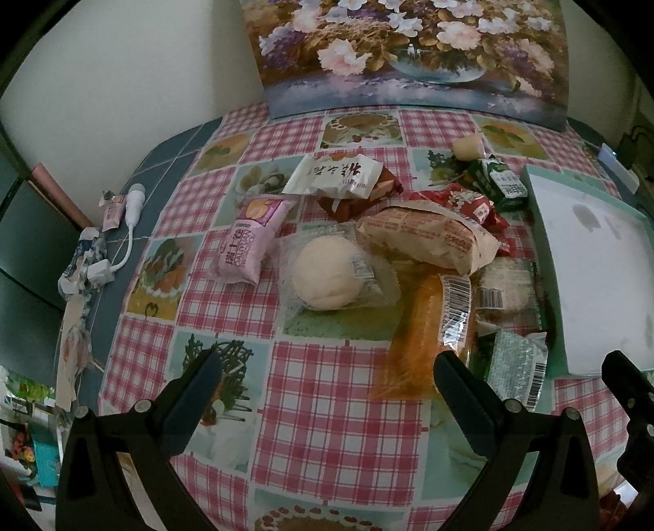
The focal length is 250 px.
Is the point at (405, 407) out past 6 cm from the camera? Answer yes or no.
yes
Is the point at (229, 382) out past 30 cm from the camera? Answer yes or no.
no
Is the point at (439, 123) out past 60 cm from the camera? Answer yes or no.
no
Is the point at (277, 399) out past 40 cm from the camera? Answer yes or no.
no
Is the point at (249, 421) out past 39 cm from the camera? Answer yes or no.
no
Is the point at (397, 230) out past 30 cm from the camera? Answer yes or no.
no
